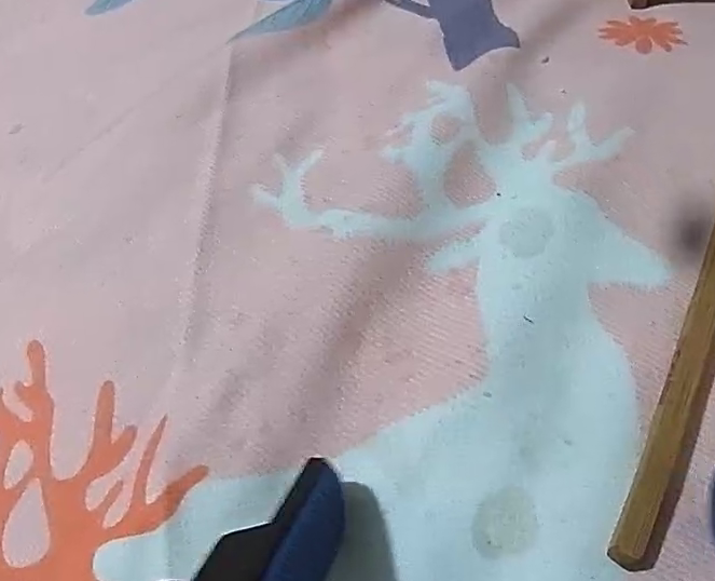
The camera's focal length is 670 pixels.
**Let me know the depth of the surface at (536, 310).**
It's roughly 14.1 cm from the lens.

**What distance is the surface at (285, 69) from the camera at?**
It's about 21.5 cm away.

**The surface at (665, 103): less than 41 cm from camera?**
yes

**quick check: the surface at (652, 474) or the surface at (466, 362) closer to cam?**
The surface at (652, 474) is closest.

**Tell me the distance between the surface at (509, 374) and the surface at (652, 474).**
I'd say 3.6 cm.

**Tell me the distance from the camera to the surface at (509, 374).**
About 13.3 cm from the camera.

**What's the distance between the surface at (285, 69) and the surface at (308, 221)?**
It's about 7.4 cm.

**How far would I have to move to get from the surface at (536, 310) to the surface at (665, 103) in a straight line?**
That's roughly 8.7 cm.

